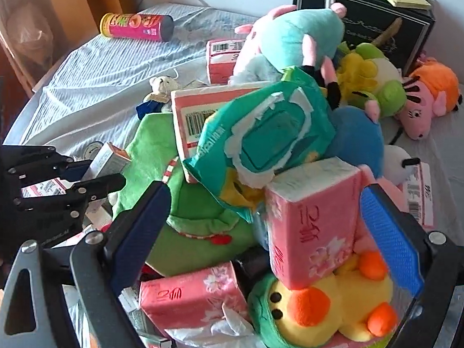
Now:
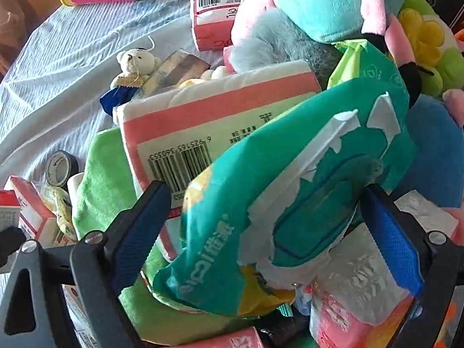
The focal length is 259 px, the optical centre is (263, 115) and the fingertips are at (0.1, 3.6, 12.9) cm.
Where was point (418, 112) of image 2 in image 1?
[342, 113]
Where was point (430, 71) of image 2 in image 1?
[365, 95]
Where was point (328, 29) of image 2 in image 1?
[285, 64]
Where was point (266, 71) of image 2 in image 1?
[247, 84]
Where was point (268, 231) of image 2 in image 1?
[239, 138]
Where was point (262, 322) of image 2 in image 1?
[237, 256]
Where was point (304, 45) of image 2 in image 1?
[274, 75]
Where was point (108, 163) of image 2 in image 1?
[152, 130]
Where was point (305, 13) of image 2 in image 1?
[274, 56]
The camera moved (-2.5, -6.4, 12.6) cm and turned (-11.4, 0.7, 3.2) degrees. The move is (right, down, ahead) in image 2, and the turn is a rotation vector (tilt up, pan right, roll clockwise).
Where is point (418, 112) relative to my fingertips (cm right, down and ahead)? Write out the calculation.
In image 1: (342, 113)
Lens distortion: too large to triangulate
Estimated depth ≈ 15.9 cm
Right of the camera ≈ 11.0 cm
Down from the camera ≈ -0.2 cm
From the fingertips = (right, down, depth) - fingertips = (11.0, -0.2, 15.9) - (0.1, 3.6, 12.9) = (10.9, -3.8, 3.0) cm
Between the fingers? no
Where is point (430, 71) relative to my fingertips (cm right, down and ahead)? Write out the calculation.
In image 1: (365, 95)
Lens distortion: too large to triangulate
Estimated depth ≈ 21.5 cm
Right of the camera ≈ 16.6 cm
Down from the camera ≈ -4.4 cm
From the fingertips = (right, down, depth) - fingertips = (16.6, -4.4, 21.5) - (0.1, 3.6, 12.9) = (16.5, -8.0, 8.6) cm
Between the fingers? no
